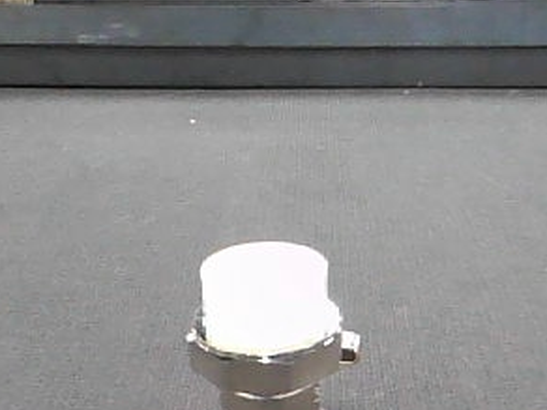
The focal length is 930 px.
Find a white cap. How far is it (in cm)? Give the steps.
Location: (265, 298)
Edge pixels: (204, 300), (327, 296)
Apparent size = √((327 − 204)² + (300 − 296)²) = 123 px
True size ≈ 4.2 cm
Distance from the camera = focal length × true size / apparent size = 930 × 4.2 / 123 = 31.8 cm
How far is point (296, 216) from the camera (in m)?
0.59
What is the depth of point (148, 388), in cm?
39.9
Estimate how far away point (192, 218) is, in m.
0.59
